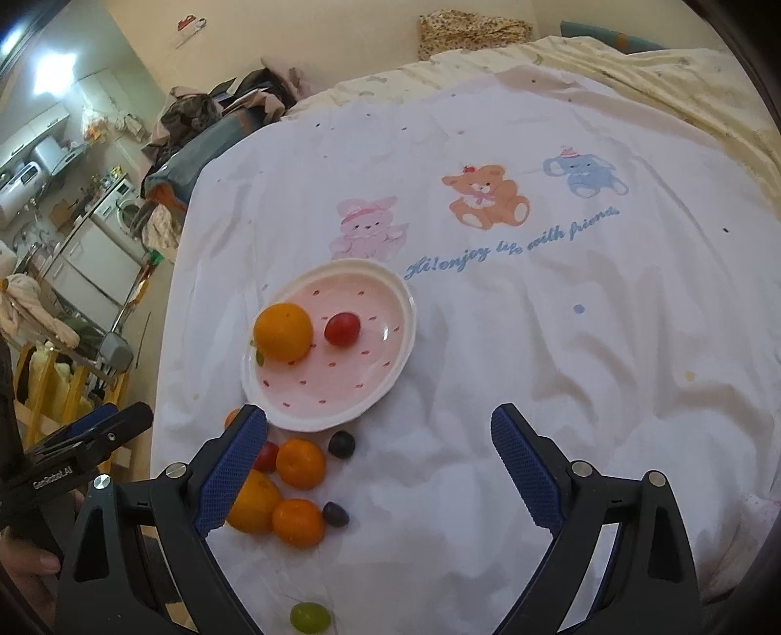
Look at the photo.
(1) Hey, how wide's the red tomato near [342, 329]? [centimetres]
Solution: Approx. 3.3 centimetres
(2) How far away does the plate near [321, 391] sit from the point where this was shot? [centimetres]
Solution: Approx. 28.9 centimetres
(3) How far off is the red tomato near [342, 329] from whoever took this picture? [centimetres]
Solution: Approx. 29.4 centimetres
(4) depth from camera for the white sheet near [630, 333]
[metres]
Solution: Approx. 0.193 metres
